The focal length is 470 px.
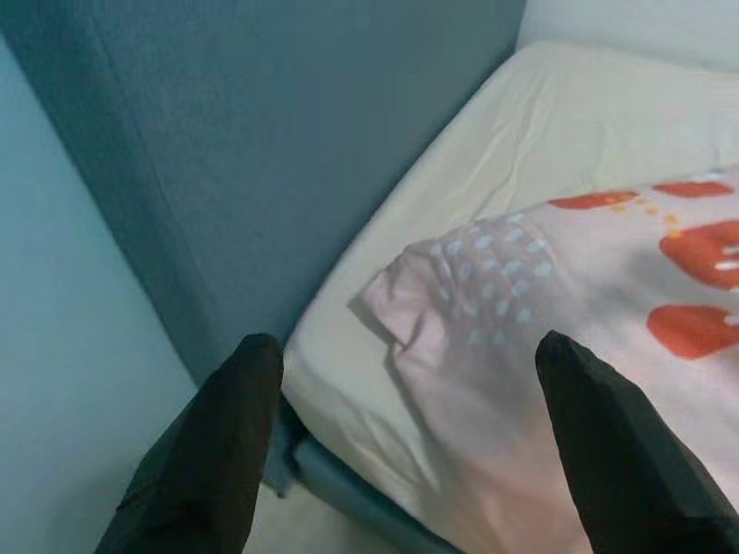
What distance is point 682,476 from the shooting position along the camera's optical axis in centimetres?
6.6

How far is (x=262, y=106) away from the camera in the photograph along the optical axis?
1.199ft

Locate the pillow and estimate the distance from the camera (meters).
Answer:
(495,301), 0.371 meters

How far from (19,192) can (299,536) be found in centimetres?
69.3

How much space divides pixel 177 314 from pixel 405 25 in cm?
38.2

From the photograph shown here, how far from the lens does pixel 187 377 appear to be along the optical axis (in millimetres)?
580

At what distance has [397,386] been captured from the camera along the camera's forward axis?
0.439m

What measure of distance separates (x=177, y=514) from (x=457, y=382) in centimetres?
34.0

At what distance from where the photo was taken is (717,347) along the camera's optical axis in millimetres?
274

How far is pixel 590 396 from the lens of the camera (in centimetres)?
8.4

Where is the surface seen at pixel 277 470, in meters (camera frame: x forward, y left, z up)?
(0.697, 0.141, -0.286)

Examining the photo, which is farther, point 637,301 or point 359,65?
point 359,65

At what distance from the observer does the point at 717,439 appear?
0.249 metres

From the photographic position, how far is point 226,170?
36.2cm

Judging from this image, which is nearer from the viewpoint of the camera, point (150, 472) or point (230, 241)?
point (150, 472)

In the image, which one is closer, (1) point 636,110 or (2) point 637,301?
(2) point 637,301

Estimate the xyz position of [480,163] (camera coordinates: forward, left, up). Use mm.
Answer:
(706, -162, 170)

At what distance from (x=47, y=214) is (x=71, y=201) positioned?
0.74 inches
